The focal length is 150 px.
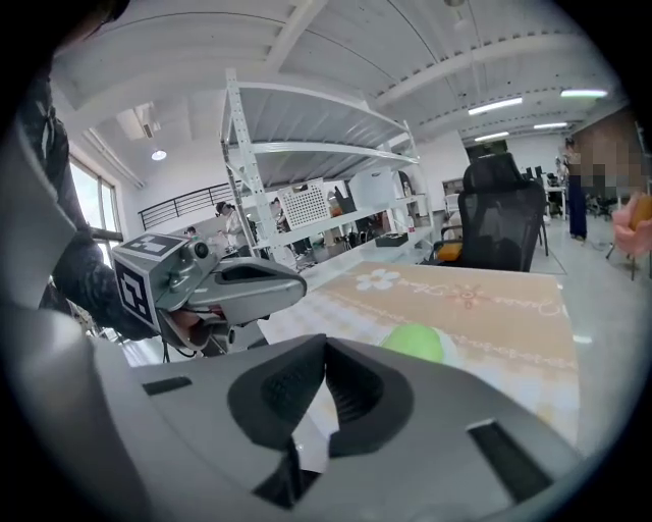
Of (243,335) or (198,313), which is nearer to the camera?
(198,313)

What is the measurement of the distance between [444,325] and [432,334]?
9.7 cm

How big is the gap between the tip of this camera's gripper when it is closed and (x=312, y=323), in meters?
0.362

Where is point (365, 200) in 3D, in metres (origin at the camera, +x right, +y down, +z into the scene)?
(0.253, -0.384, 0.985)

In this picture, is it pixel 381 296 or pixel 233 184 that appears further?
pixel 233 184

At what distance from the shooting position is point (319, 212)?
763mm

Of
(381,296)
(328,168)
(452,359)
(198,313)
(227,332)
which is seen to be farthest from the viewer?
(328,168)

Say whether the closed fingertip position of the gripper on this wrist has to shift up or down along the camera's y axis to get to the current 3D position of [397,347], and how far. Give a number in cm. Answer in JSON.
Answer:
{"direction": "down", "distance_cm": 9.4}

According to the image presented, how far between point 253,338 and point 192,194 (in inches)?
252.09

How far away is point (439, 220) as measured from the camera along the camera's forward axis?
4137 millimetres

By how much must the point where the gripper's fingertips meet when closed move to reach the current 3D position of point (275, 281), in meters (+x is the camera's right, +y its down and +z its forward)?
(-0.040, -0.031, 0.027)

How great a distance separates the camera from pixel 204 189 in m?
4.546

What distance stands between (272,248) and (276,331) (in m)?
0.327

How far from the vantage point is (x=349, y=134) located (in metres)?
1.364

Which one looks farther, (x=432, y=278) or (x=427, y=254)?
(x=427, y=254)

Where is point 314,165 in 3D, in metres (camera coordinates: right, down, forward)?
(-0.097, -0.672, 1.030)

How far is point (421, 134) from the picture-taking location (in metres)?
3.334

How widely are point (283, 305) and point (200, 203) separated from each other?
7.028 meters

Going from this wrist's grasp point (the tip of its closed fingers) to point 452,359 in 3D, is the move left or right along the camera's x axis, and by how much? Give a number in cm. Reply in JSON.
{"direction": "right", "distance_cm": 21.9}

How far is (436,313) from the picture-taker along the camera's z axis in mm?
313

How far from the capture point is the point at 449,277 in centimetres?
41.7

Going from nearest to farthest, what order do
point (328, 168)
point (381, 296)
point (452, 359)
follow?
point (452, 359), point (381, 296), point (328, 168)

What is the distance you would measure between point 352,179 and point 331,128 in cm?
69.1

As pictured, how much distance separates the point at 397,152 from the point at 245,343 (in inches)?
240.62

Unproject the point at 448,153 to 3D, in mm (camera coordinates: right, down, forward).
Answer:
(3774, -3241, 3513)

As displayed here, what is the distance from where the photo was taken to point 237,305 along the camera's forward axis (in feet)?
0.394

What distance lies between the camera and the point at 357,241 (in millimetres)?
2407
